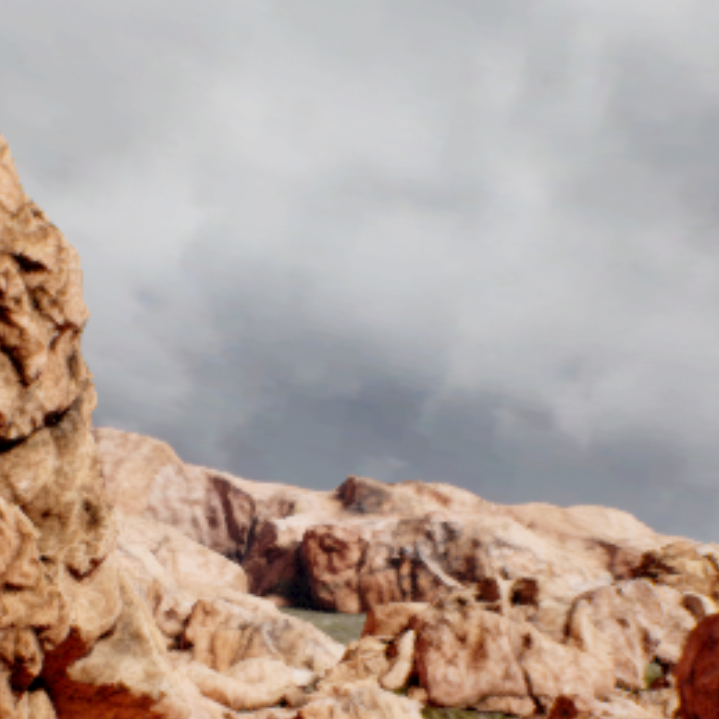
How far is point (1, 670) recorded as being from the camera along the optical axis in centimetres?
2835

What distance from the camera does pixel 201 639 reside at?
73.6 m

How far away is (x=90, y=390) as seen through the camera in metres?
39.1

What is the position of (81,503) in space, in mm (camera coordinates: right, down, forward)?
(-10925, 5726, 33481)

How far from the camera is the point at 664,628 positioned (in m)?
62.9

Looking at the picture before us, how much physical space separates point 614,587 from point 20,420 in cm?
4498

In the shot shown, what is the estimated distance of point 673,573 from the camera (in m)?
68.4

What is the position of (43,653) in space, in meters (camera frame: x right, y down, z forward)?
(-11.52, 10.69, 29.87)

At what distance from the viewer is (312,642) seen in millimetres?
74238

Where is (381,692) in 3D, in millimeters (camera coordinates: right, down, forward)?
(1343, 19877, 50374)

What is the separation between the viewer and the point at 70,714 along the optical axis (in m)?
34.0

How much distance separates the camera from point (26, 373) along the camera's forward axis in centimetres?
3255

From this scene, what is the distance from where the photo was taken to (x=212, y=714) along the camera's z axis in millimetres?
45993
